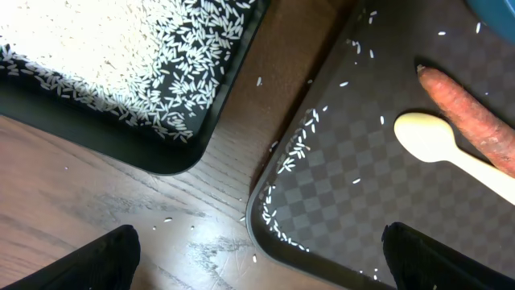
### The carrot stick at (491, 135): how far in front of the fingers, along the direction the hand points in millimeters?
It's 99 mm.

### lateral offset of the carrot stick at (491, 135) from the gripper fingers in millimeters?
Roughly 166 mm right.

